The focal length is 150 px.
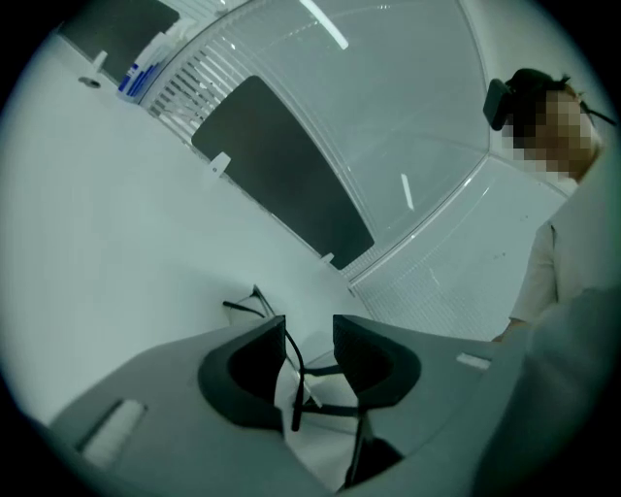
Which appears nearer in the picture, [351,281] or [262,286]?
[262,286]

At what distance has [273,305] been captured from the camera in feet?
0.734

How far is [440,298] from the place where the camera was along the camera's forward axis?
61.9cm

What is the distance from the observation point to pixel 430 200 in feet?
2.403

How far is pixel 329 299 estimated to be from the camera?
1.458 ft

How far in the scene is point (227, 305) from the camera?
15.4 centimetres

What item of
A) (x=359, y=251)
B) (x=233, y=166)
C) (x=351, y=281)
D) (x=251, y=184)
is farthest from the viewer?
(x=351, y=281)

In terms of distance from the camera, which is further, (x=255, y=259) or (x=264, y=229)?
(x=264, y=229)

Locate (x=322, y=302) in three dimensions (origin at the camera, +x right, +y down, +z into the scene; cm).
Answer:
(3.3, 15.4, 39.1)

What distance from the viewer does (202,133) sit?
0.872 feet

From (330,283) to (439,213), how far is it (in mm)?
911

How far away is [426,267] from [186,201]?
3.487ft

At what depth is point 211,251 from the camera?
184 mm

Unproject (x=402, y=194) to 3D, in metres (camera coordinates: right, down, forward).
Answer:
(0.455, -0.261, 0.638)

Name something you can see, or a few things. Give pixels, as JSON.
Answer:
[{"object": "white bench", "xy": [126, 242]}]

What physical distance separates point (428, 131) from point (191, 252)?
0.920 meters

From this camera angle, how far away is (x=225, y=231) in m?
0.240

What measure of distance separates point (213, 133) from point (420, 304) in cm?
112.7
